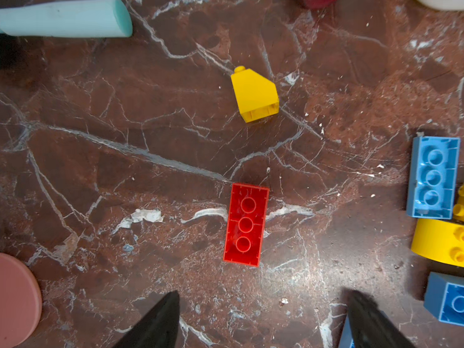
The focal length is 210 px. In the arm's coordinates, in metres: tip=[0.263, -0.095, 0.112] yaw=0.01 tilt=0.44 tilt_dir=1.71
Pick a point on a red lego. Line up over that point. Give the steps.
Red lego: at (246, 224)
Where the gripper would land: (267, 238)
Error right in the image ≈ -0.018 m
Error up in the image ≈ 0.017 m
Image right, in the arm's axes = (cos(yaw), sin(yaw)) = (cos(0.01), sin(0.01)) = (1.000, 0.010)
Image up, in the arm's axes = (-sin(yaw), cos(yaw)) = (-0.010, 1.000)
Move = error right × image right + error up × image up = -0.018 × (1.000, 0.010) + 0.017 × (-0.010, 1.000) = (-0.018, 0.017) m
Target = tip + move = (0.263, -0.095) + (-0.018, 0.017) = (0.245, -0.078) m
Length of the move = √((-0.018)² + 0.017²) = 0.025 m
Lined up to begin with (within 0.02 m)? 0.025 ≥ 0.02, so no
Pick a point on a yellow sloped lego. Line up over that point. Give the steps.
Yellow sloped lego: at (255, 95)
Where the gripper would land: (267, 238)
Error right in the image ≈ -0.008 m
Error up in the image ≈ 0.113 m
Image right, in the arm's axes = (cos(yaw), sin(yaw)) = (cos(0.01), sin(0.01)) = (1.000, 0.010)
Image up, in the arm's axes = (-sin(yaw), cos(yaw)) = (-0.010, 1.000)
Move = error right × image right + error up × image up = -0.008 × (1.000, 0.010) + 0.113 × (-0.010, 1.000) = (-0.009, 0.113) m
Target = tip + move = (0.263, -0.095) + (-0.009, 0.113) = (0.254, 0.018) m
Length of the move = √((-0.009)² + 0.113²) = 0.113 m
Lined up to begin with (within 0.02 m)? 0.113 ≥ 0.02, so no
